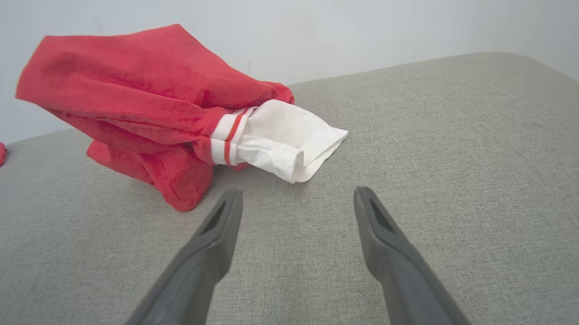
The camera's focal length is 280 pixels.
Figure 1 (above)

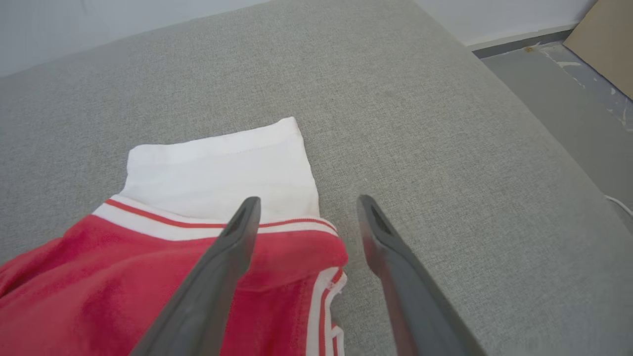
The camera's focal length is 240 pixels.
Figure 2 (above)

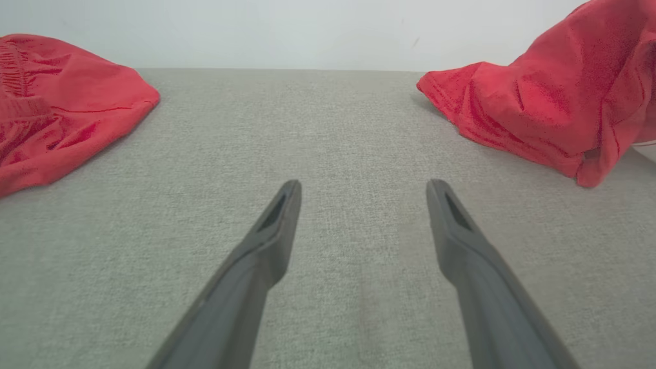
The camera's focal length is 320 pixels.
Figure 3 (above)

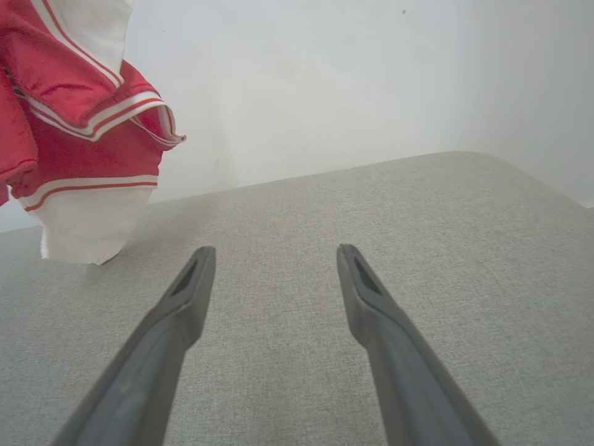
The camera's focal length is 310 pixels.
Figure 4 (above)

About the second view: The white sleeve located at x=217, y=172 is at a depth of 181 mm.
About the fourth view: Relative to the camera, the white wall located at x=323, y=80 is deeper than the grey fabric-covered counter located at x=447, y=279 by 324 mm.
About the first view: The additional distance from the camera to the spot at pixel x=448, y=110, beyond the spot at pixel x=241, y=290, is 108 mm.
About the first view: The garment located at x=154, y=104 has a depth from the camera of 192 mm.
